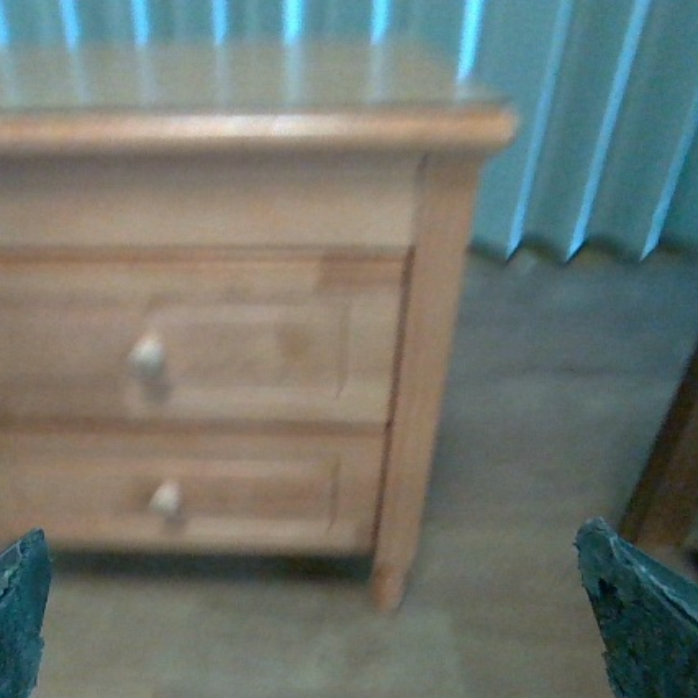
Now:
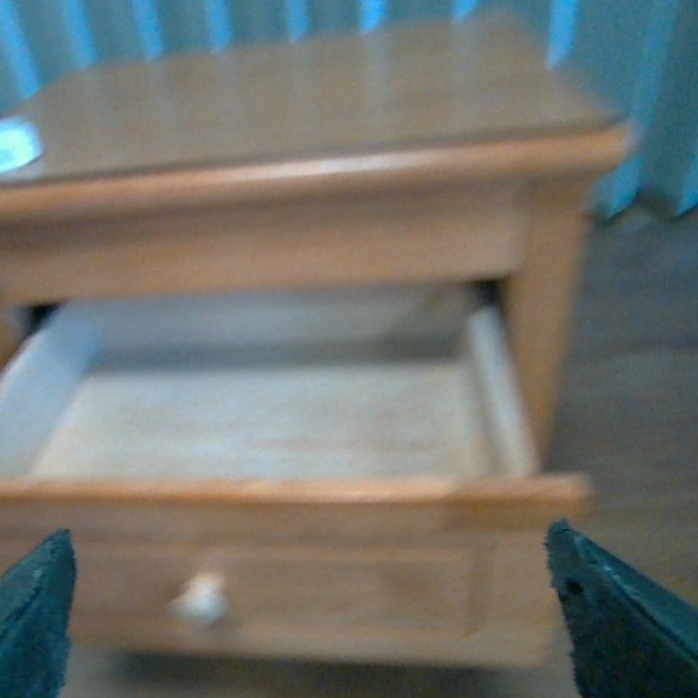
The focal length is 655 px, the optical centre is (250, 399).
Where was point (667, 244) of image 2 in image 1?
[554, 284]
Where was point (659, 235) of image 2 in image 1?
[547, 275]
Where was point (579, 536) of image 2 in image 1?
on the gripper
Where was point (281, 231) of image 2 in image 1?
[188, 190]
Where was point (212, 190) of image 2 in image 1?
[119, 138]
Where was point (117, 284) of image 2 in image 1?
[16, 237]
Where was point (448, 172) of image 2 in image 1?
[351, 139]
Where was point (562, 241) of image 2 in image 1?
[456, 219]
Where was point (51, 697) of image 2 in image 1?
on the gripper
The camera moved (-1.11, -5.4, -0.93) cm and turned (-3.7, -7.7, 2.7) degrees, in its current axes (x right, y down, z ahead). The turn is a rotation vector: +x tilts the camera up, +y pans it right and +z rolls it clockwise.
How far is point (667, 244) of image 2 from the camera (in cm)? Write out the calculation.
Match in image 1: (554, 284)
Lens distortion: small
Corrected for the turn = (554, 284) rotated by (3.7, 7.7, -2.7) degrees = (667, 211)
Shift in y = 211 - 244 = -33 px
Pixels from centre = 211 - 399 = -188 px
Depth = (focal length * move down - pixels from centre * move ahead) / shift = (655 * (-5.4) - (-188) * (-0.93)) / (-33) = (-3537 - 174.84) / (-33) = -3711.84 / (-33) = 112.5 cm
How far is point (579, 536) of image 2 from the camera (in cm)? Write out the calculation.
Match in image 1: it moves with the camera, so can't triangulate
Depth by eye ≈ 9.5 cm
